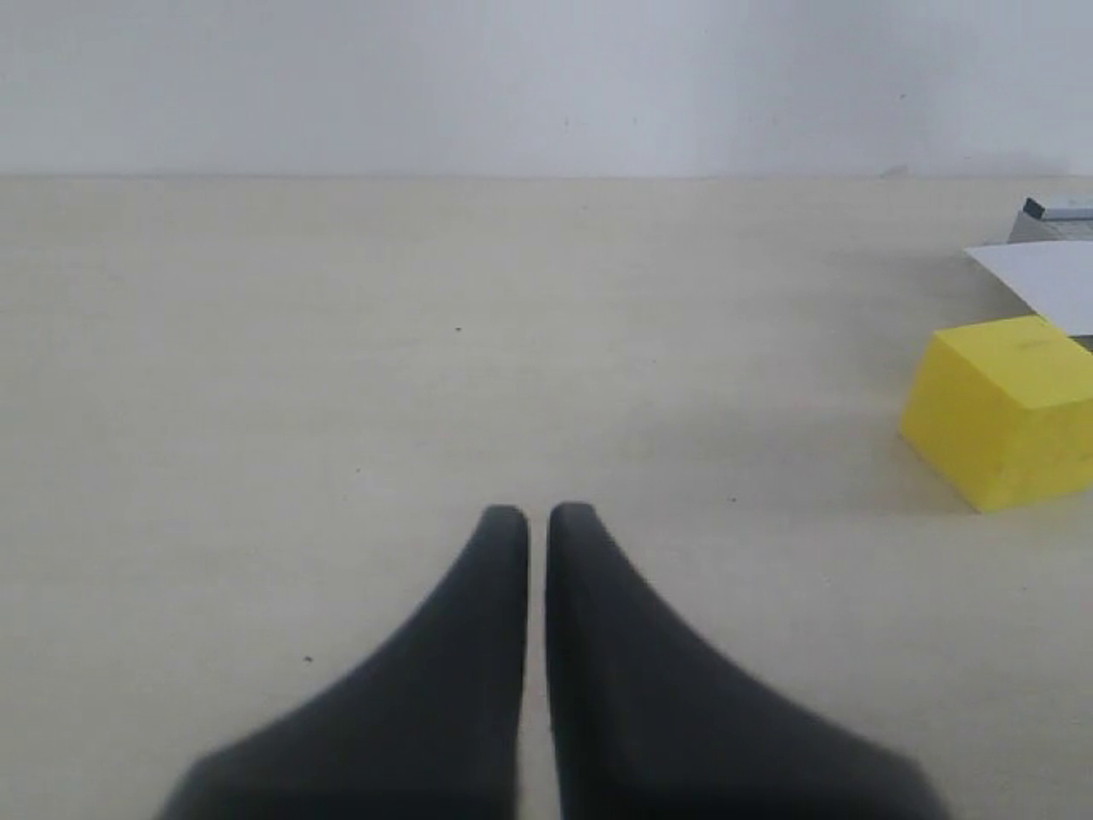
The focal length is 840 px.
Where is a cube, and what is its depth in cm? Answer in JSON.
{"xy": [1010, 412], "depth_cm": 35.5}
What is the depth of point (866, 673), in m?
0.314
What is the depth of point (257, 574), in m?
0.342
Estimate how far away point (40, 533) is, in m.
0.356
